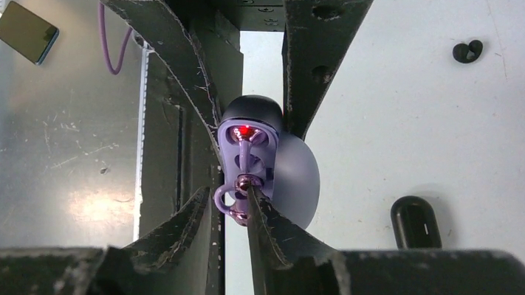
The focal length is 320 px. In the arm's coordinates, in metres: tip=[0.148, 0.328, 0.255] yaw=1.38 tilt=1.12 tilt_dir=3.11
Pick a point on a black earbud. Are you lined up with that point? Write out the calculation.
Black earbud: pixel (467, 52)
Spot straight below the gripper: (230, 193)
Gap right in the picture ≈ 0.191 m
Gap up in the picture ≈ 0.163 m
Picture right, in the arm's axes = (cos(yaw), sin(yaw)) = (cos(1.38), sin(1.38)) = (0.190, 0.982)
Picture up, in the arm's axes = (-sin(yaw), cos(yaw)) = (-0.982, 0.190)
Move = gap right × picture right + gap up × picture up = 0.191 × (0.190, 0.982) + 0.163 × (-0.982, 0.190) = (-0.124, 0.219) m
New position = tip + move = (0.148, 0.328) + (-0.124, 0.219) = (0.024, 0.547) m
Distance to move = √((-0.124)² + 0.219²) = 0.252 m
Lined up (within 0.02 m)? 0.252 ≥ 0.02, so no
